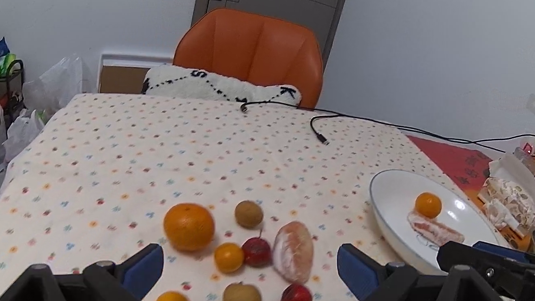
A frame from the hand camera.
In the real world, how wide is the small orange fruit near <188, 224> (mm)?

~41 millimetres

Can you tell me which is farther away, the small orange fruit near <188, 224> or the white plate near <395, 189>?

the white plate

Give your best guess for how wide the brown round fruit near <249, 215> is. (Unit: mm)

~27 millimetres

